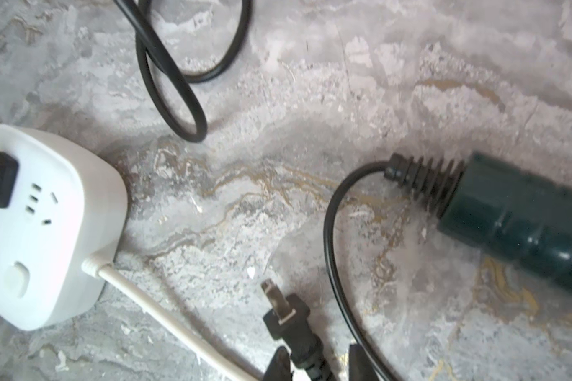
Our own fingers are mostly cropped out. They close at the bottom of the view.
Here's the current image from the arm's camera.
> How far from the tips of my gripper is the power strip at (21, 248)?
About 7 in.
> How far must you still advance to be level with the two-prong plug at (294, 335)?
About 1 in.
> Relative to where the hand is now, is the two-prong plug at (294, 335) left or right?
Left.
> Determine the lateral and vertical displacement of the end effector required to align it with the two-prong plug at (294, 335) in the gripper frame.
1 in to the left and 1 in down.
